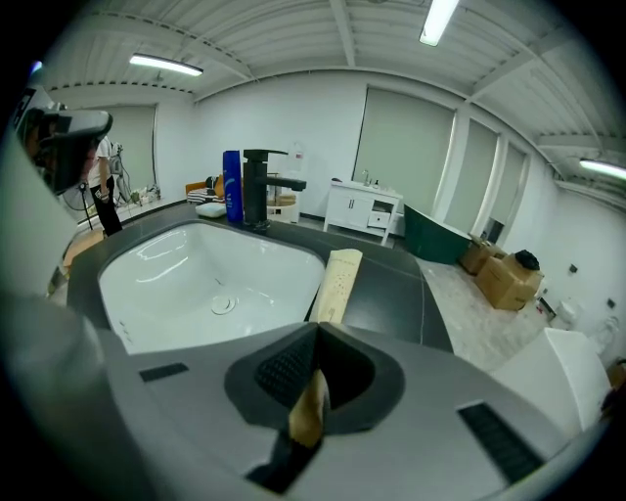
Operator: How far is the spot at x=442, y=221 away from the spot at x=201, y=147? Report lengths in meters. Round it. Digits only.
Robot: 5.8
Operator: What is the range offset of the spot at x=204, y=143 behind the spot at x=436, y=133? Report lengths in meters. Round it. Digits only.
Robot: 1.1
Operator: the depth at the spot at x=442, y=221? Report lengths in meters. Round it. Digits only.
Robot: 2.2
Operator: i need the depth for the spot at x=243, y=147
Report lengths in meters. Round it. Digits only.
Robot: 2.6
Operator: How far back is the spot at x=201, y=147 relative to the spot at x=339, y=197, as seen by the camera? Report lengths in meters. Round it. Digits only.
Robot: 0.7
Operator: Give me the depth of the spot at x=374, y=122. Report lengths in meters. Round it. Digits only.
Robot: 1.9
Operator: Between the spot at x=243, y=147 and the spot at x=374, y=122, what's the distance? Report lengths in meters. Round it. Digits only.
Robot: 2.7
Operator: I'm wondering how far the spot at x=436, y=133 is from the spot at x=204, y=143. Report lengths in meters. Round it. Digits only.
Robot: 5.1
